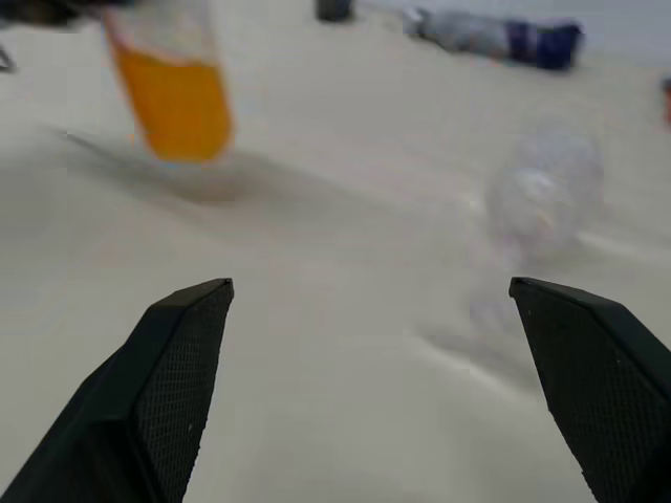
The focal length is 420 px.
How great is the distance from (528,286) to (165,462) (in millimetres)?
82

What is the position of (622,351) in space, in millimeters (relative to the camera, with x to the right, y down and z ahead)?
(46, 16, 65)

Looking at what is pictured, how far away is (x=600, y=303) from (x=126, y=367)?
8.2 centimetres

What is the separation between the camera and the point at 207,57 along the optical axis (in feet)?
0.86

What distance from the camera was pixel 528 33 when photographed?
519 mm

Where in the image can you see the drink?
(172, 105)

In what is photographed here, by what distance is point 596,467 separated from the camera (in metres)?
0.07

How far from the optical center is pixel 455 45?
0.57 meters

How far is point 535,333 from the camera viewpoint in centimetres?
9.2

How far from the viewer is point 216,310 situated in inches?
3.59

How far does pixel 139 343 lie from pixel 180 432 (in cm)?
1.7

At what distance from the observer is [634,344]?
66 millimetres

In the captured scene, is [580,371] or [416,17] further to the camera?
[416,17]

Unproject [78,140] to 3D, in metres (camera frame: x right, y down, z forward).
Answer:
(-0.233, -0.102, 0.375)

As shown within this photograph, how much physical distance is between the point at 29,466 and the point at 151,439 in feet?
0.05

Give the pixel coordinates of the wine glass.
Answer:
(539, 204)

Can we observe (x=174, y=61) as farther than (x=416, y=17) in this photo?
No

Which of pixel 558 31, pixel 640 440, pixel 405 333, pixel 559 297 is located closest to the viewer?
pixel 640 440

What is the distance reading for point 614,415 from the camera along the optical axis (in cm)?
6.6
